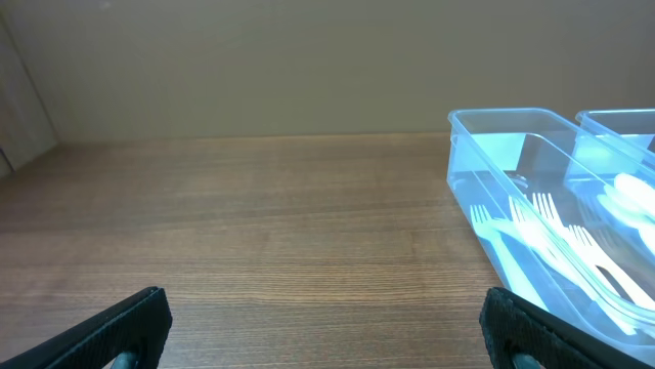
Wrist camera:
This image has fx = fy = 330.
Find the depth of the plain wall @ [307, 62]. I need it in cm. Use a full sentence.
Seen from the camera, the plain wall @ [307, 62] lies at a depth of 56.2 cm.
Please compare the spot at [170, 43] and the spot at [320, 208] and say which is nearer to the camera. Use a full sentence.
Between the spot at [170, 43] and the spot at [320, 208], the one more in the foreground is the spot at [320, 208].
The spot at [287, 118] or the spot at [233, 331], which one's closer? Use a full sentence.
Checking the spot at [233, 331] against the spot at [287, 118], the one with less depth is the spot at [233, 331].
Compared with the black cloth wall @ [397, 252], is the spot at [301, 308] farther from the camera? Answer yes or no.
I'd need a view that shows the black cloth wall, and this one doesn't.
